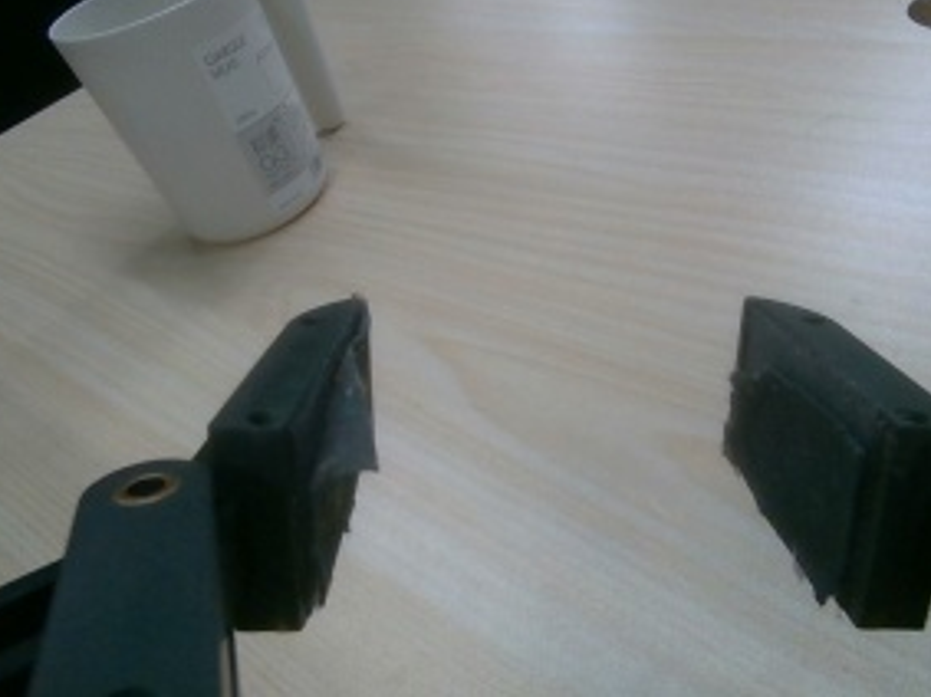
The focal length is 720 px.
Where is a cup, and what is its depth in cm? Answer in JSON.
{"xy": [169, 47], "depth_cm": 24.8}
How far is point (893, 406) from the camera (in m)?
0.072
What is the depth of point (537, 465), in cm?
18.9
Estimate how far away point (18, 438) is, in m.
0.249
